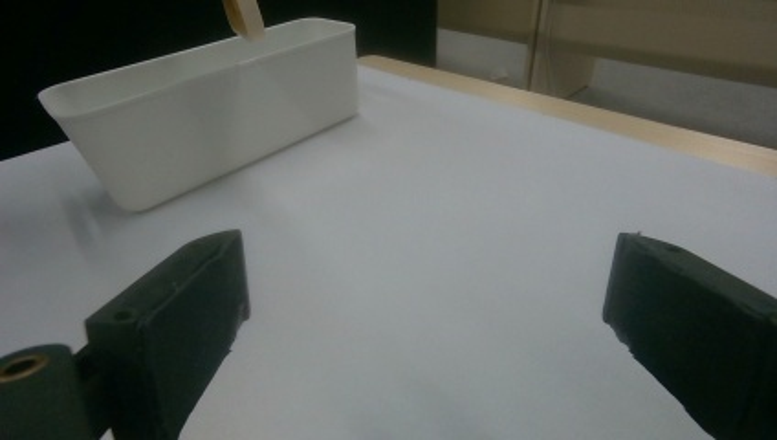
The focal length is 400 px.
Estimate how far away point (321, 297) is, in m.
0.25
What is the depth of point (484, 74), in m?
2.43
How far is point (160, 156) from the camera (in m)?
0.33
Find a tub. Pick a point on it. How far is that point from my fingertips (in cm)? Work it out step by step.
Where the fingertips would meet: at (419, 243), depth ~ 11.2 cm
Tub: at (200, 110), depth ~ 33.4 cm
Forward = object depth - fingertip depth = 33.4 - 11.2 = 22.2 cm
Right of the fingertips ~ -16.7 cm
Down from the fingertips ~ -9.8 cm
Distance = sqrt(forward**2 + right**2 + down**2) = sqrt(22.2**2 + (-16.7)**2 + (-9.8)**2) = 29.5 cm
